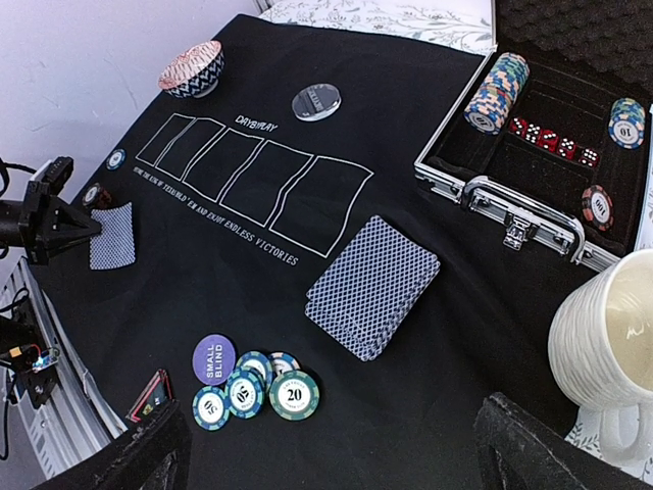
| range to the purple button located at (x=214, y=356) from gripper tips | 22.4 centimeters |
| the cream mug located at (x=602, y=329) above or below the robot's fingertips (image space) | above |
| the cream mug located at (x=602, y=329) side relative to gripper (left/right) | right |
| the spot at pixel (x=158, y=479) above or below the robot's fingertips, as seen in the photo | below |
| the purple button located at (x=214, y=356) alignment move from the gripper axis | left: 10.1 centimeters, down: 12.6 centimeters |
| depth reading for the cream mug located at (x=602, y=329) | 14.2 centimeters |
